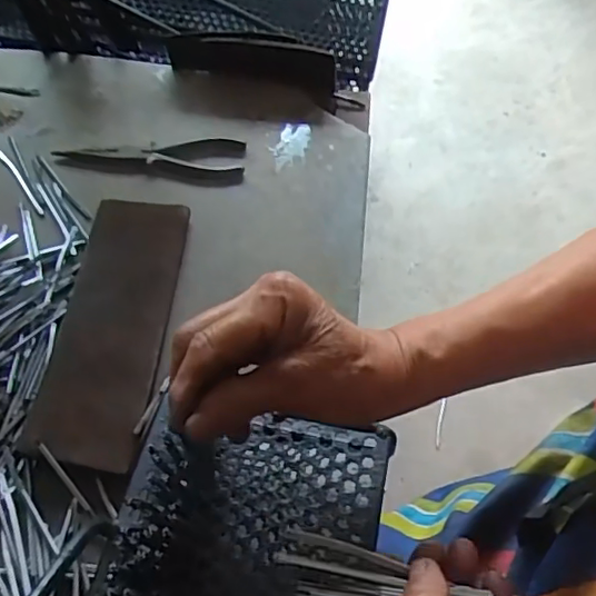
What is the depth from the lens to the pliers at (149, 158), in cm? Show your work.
Opposite edges: (53, 151), (245, 169)
True span parallel to the image plane: about 19.6 cm
Span in pixels = sqrt((245 - 53)^2 + (169 - 151)^2) = 193 px
Focal length: about 630 px
Depth = focal length * true span / span in pixels = 630 * 19.6 / 193 = 64.0 cm
